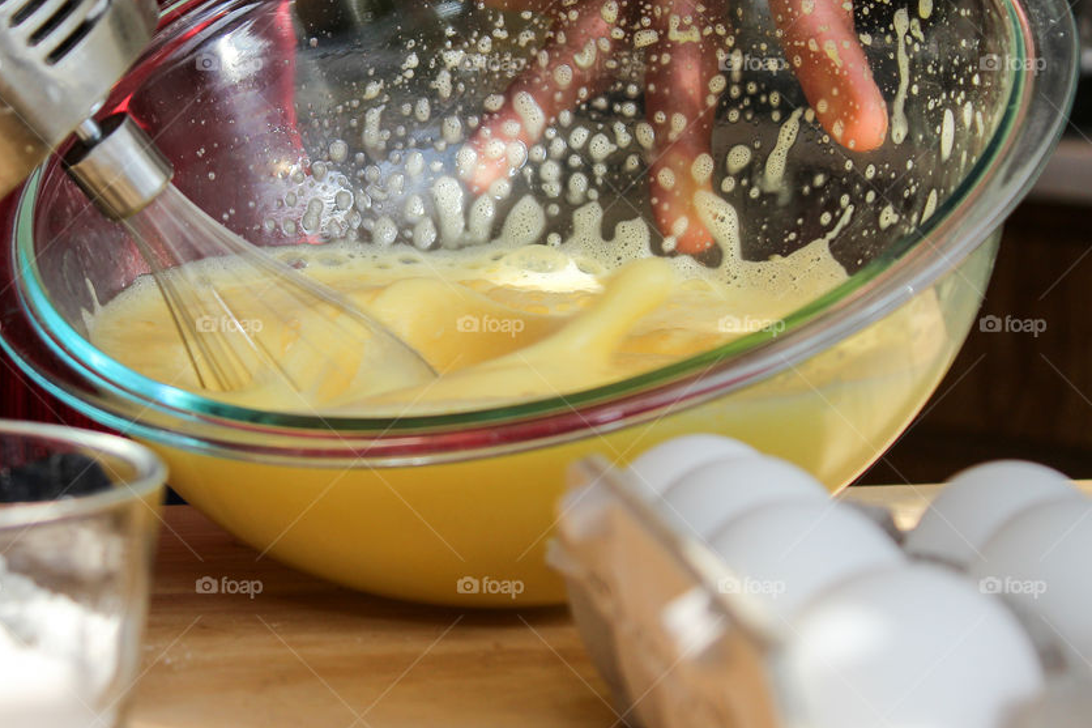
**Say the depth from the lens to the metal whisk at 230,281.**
About 66.1 cm

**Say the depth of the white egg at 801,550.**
About 43.3 cm

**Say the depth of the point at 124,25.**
About 54.0 cm

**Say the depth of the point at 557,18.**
About 71.5 cm

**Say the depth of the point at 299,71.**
About 71.0 cm

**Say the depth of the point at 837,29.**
About 67.1 cm

